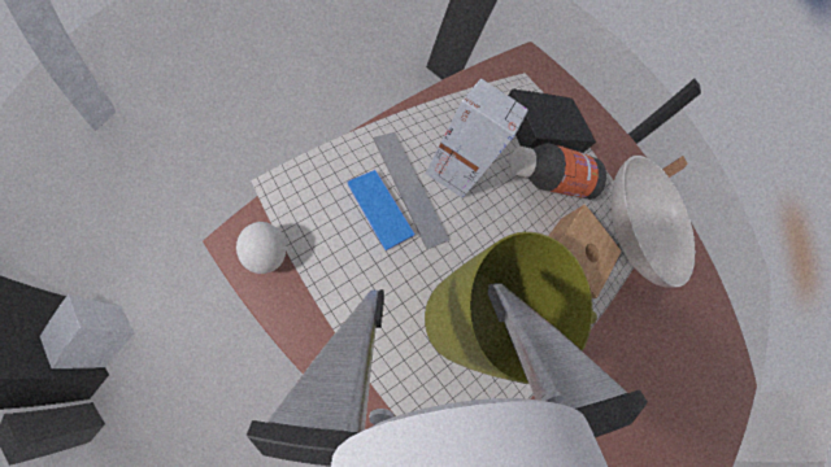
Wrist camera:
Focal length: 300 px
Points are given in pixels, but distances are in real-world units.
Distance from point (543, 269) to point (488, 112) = 11.8 centimeters
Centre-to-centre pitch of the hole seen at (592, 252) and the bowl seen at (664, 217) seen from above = 15.5 centimeters
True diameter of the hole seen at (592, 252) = 2.0 centimeters
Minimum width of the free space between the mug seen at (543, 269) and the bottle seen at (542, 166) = 10.4 centimeters
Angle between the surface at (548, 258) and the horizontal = 89°
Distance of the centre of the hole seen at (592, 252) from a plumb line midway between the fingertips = 18.7 centimeters
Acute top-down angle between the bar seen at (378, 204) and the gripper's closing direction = 60°
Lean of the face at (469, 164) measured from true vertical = 0°
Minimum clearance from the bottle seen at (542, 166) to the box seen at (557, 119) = 0.7 centimeters
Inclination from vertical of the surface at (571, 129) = 90°
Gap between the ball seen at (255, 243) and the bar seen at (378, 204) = 7.1 centimeters
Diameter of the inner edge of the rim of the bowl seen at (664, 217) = 17.2 centimeters
